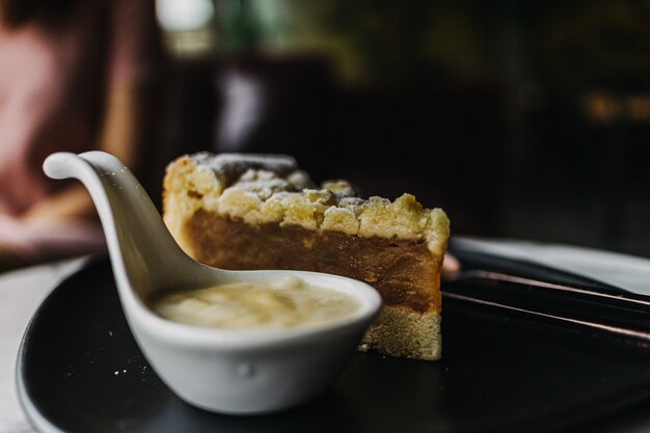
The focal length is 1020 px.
Operator: Quick one: depth of the spoon handle seen at (124, 217)?
A: 225 mm B: 464 mm C: 323 mm
Robot: C
Operator: Depth check: which is nearer the camera, the white ceramic spoon seen at (199, 348) or the crumble topping seen at (291, 198)?
A: the white ceramic spoon B: the crumble topping
Robot: A
Operator: how far between the slice of cake seen at (314, 236) and the spoon handle seen at (124, 217)
A: 77 mm B: 147 mm C: 280 mm
Robot: A
Operator: Give the depth of the vanilla custard sauce seen at (254, 304) relative to the camera.
A: 148 mm B: 72 mm C: 35 mm D: 302 mm
Robot: D
Operator: How much does the white ceramic spoon seen at (199, 348) measure along its longest side?
A: 100 mm B: 52 mm
Robot: A
Operator: Give me the direct distance from the white ceramic spoon seen at (199, 348) to the vanilla custard sauce seen at (254, 304).
A: 78 mm B: 49 mm C: 122 mm D: 31 mm
Robot: D
Operator: Depth estimate for the slice of cake seen at (314, 236), please.
A: 65 mm B: 208 mm C: 117 mm D: 372 mm
Robot: D
